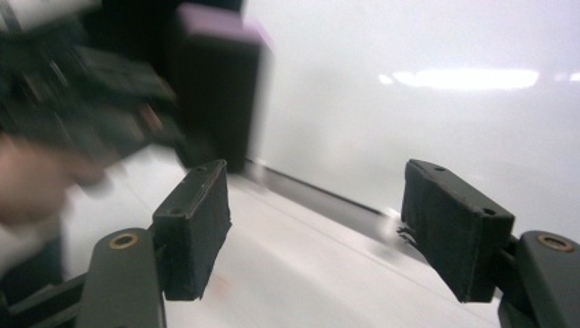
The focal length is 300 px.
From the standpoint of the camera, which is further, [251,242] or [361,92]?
[251,242]

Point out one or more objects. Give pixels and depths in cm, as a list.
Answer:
- eraser (214, 89): 16.2 cm

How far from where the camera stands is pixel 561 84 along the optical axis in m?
0.165

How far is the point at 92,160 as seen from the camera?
183 millimetres

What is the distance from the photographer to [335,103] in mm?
275

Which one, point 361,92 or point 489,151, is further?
point 361,92

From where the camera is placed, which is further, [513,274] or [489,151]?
[489,151]

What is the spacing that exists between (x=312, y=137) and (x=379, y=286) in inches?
5.69

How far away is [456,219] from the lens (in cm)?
7.6

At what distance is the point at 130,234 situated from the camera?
0.226ft

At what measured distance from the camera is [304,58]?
1.029ft

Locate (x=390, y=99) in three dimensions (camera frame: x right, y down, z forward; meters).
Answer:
(0.080, -0.051, 0.236)

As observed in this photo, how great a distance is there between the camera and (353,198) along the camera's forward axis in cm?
24.9

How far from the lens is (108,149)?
18.3cm

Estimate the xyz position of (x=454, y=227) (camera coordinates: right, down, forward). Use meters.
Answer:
(0.043, 0.016, 0.076)

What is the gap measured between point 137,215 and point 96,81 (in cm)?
23.6

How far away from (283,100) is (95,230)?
0.295 metres

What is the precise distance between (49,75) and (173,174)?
28.2cm
